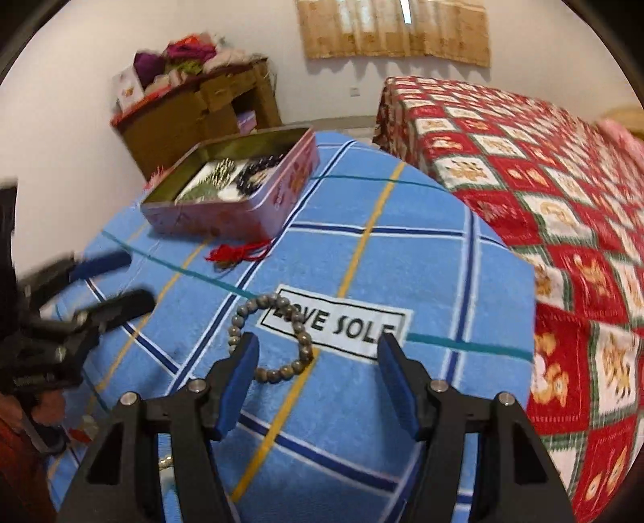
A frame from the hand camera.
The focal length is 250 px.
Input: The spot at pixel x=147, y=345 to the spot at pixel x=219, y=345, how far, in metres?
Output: Looks like 0.077 metres.
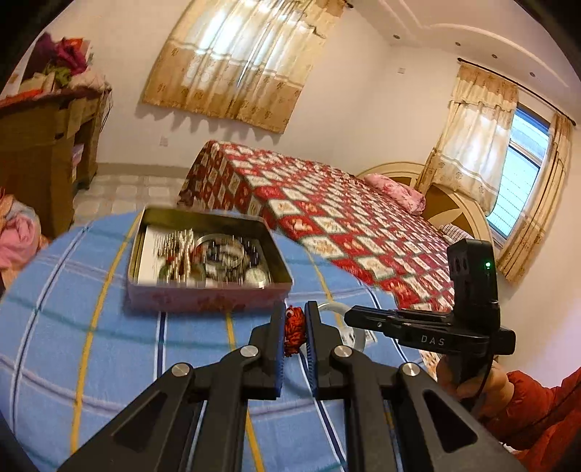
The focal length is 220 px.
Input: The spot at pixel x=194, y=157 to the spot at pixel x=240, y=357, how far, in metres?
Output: Looks like 2.292 metres.
